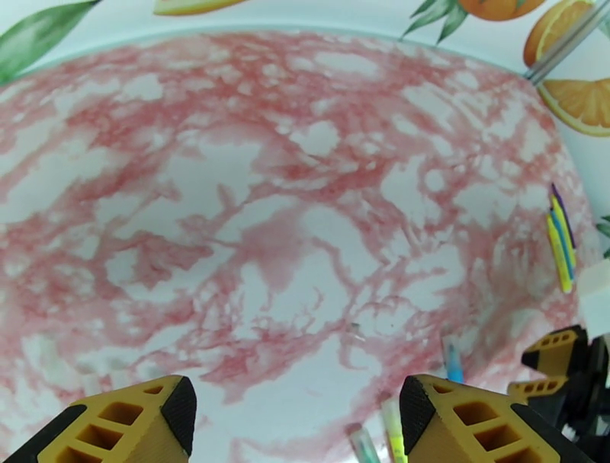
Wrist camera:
distance from camera to point [396, 447]?
Answer:
22.2 cm
At what distance from the camera does point [263, 23] appear?
Answer:
34.5 cm
Could you check if point [241, 266] is closer to the camera than 42 cm? (Y/N)
Answer:
Y
